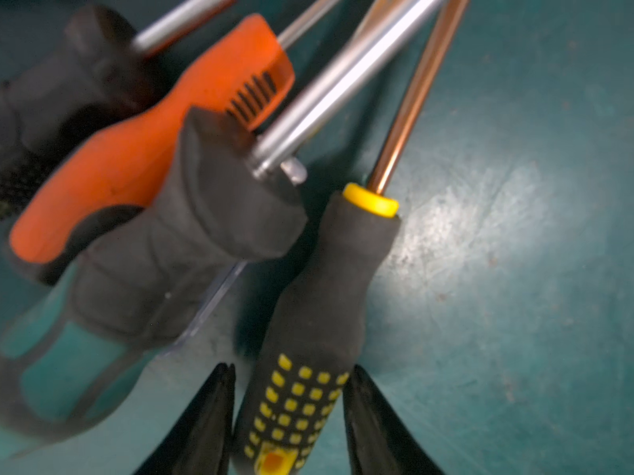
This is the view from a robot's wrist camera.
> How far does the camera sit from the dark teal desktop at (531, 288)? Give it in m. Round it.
Approximately 0.09 meters.
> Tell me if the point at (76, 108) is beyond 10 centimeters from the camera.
no
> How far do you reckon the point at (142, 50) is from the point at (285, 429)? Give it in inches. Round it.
The distance is about 4 inches.
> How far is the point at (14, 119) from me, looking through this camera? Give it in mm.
52 millimeters or so.
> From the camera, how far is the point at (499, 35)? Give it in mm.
Roughly 66 millimeters.
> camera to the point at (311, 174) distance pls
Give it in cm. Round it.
It's about 8 centimeters away.
